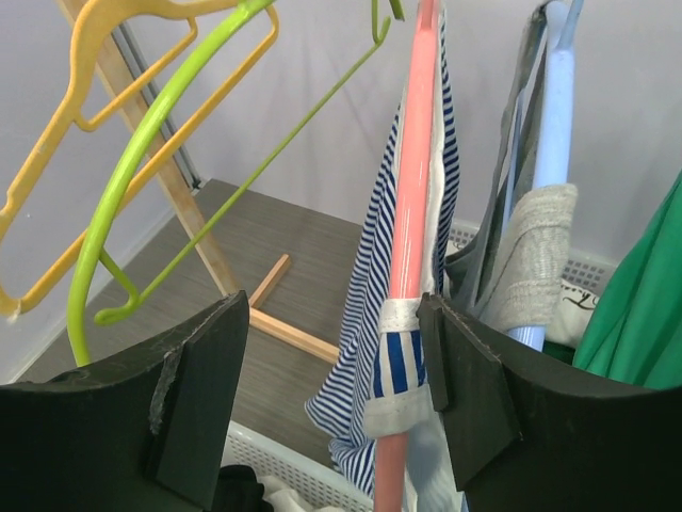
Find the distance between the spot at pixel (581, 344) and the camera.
Close to 43.7 centimeters.
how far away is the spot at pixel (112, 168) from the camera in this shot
About 78.9 centimeters.
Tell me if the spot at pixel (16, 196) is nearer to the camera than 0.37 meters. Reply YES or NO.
YES
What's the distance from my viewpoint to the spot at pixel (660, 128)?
Somewhere near 44.7 centimeters.
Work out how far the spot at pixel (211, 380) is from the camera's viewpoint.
Its depth is about 10.9 centimeters.
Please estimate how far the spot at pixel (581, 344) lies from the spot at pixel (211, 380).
Just about 44.0 centimeters.
